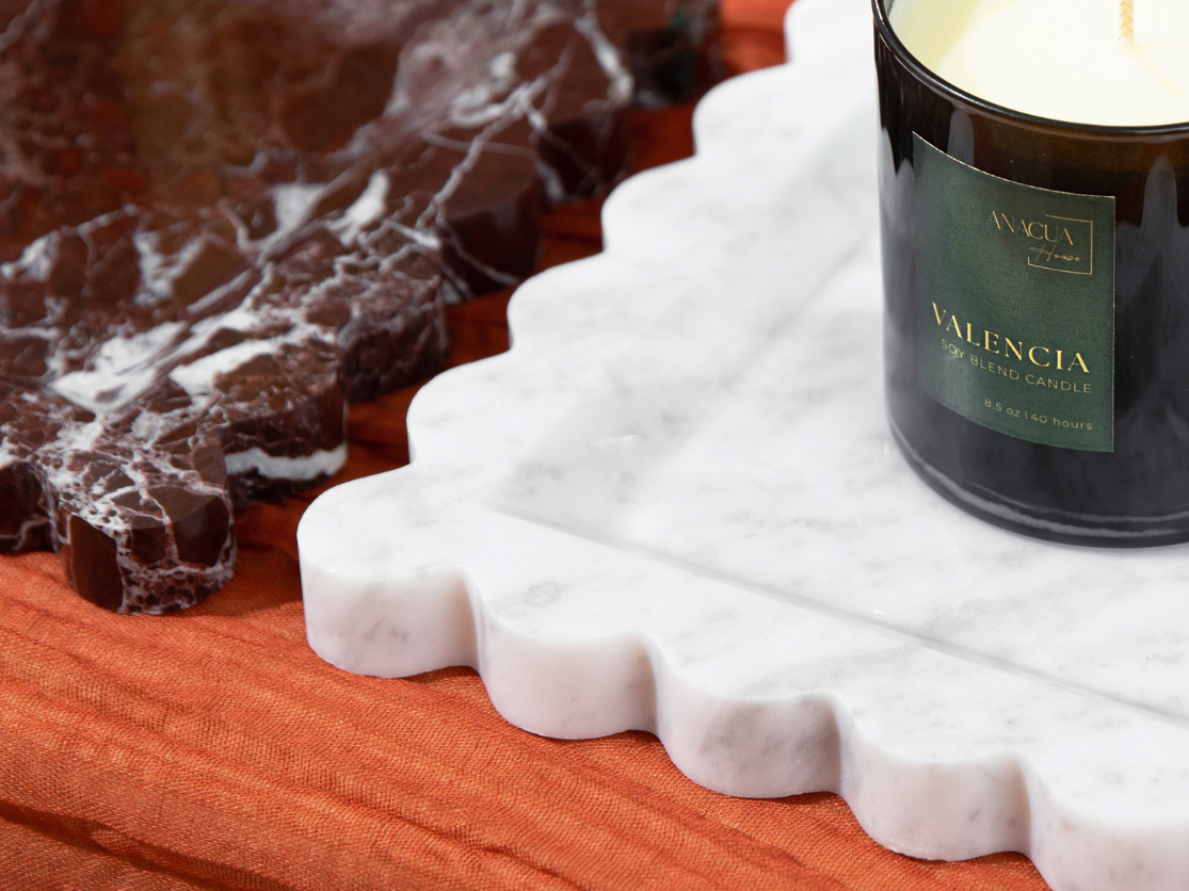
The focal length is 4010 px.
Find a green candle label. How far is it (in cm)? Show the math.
Location: (1016, 304)
Opposite edges: (920, 136), (1071, 448)
Apparent size = √((1071 - 920)² + (448 - 136)²) = 347 px
Physical size ≈ 6.0 cm
Distance = focal length × physical size / apparent size = 4010 × 6.0 / 347 = 69.3 cm
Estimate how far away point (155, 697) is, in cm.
72.3
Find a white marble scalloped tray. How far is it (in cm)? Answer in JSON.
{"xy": [1042, 660], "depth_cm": 70.8}
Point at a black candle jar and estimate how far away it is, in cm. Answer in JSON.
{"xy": [1127, 254], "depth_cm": 68.5}
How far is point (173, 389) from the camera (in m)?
0.757
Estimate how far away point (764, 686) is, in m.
0.693
